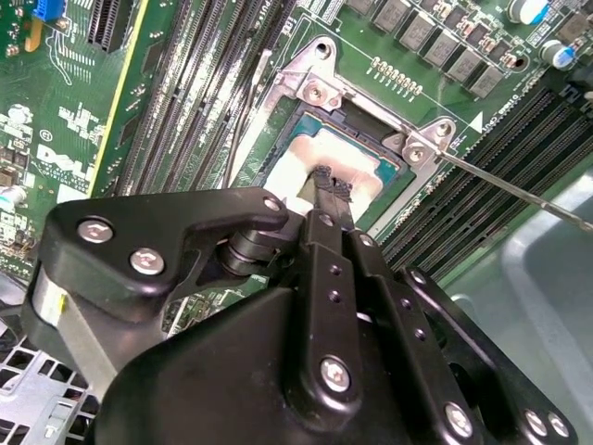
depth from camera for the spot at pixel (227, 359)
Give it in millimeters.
63 mm
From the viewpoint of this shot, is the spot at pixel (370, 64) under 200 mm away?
Yes
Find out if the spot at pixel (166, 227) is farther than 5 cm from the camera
Yes
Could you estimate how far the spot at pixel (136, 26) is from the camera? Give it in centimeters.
9.7 cm
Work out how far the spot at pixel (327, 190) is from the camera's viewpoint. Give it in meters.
0.144 m
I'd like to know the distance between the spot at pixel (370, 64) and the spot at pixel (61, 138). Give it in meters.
0.130 m
